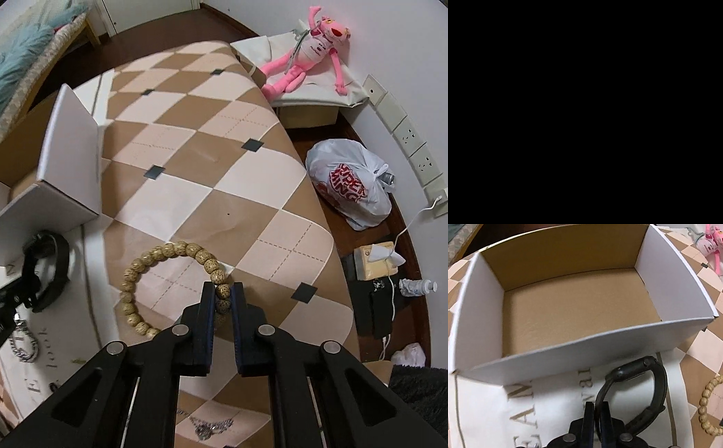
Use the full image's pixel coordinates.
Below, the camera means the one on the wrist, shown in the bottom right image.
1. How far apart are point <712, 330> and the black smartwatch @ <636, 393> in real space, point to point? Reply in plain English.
My estimate is 13.6 cm.
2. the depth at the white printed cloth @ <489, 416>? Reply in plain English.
The depth is 12.3 cm.
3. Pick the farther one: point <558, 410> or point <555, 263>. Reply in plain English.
point <555, 263>
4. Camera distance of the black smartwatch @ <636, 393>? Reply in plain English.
The camera is 13.2 cm from the black smartwatch @ <636, 393>.
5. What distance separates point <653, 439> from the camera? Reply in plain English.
Around 11.4 cm.
